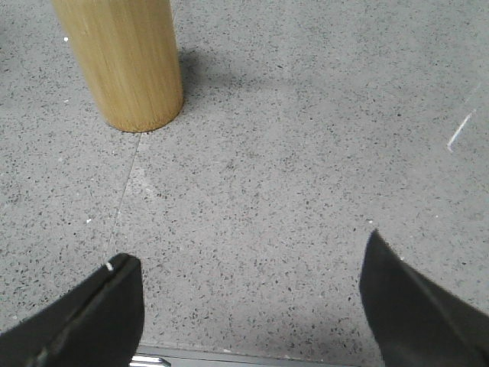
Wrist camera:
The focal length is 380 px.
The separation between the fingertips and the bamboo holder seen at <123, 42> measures 20.9 centimeters.
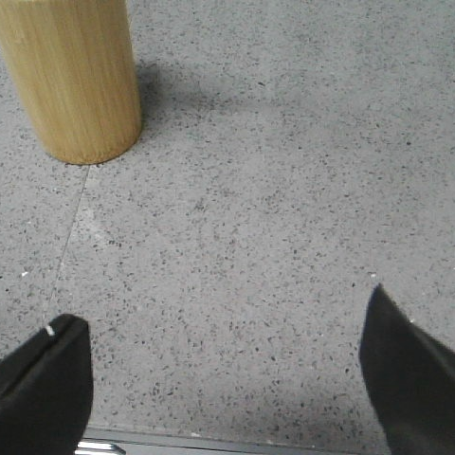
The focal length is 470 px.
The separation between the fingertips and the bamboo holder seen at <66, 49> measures 20.9 centimeters.
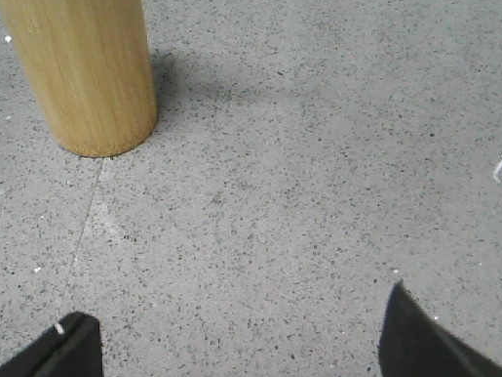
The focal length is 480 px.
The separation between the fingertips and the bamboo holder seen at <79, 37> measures 20.9 centimeters.
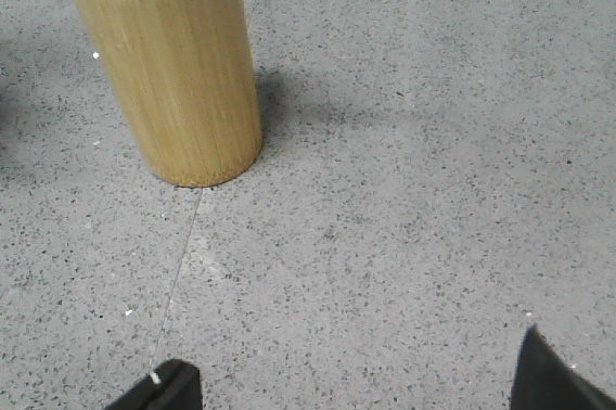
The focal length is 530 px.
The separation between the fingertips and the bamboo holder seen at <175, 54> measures 20.8 centimeters.
